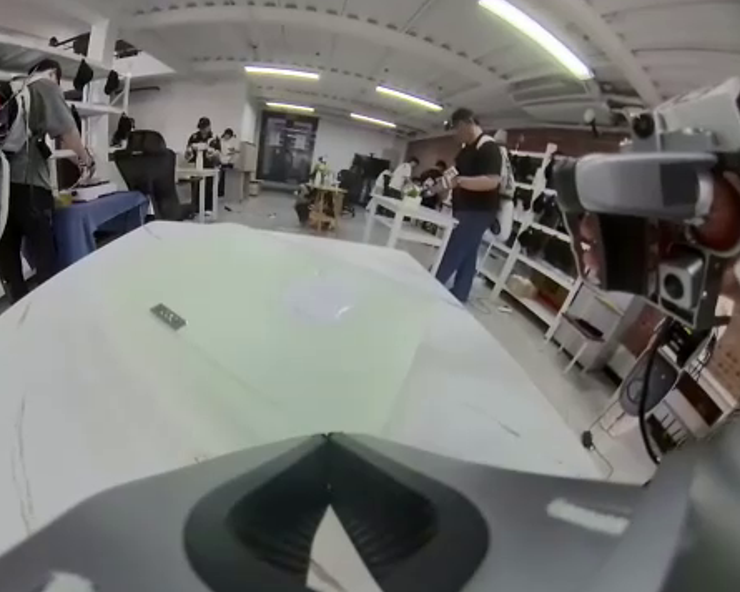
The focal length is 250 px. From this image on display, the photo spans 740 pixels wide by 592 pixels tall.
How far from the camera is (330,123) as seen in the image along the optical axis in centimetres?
535.3

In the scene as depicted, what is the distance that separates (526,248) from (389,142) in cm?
447.1

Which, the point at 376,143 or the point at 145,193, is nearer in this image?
the point at 145,193

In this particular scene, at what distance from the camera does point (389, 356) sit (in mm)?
278

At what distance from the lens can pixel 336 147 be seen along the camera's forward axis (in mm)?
5590

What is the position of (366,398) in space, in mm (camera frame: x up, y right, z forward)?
(-91, -1, 213)

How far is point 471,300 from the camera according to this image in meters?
2.893

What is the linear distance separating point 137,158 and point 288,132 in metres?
5.008

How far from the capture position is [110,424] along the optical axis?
10.3 cm

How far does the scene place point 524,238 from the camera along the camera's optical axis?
2.969 m

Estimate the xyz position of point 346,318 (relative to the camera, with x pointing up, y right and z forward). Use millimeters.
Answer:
(-29, -30, 323)

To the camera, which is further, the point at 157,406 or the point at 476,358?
the point at 476,358

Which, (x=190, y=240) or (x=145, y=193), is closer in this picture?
(x=190, y=240)

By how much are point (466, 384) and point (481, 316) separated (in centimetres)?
251.6

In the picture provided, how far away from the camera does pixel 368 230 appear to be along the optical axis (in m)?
2.769

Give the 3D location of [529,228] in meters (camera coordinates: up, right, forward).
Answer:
(0.832, 1.977, 2.910)

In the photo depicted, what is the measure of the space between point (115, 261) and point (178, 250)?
117 millimetres

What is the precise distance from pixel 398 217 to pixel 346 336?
191.7 centimetres

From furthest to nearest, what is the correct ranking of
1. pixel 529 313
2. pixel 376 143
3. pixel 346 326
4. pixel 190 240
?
pixel 376 143
pixel 529 313
pixel 190 240
pixel 346 326

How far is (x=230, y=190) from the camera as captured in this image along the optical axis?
4.518 metres

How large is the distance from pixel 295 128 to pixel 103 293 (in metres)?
6.585

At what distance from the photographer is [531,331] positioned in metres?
2.604

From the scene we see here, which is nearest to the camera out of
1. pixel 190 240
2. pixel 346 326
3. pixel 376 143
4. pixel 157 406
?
pixel 157 406
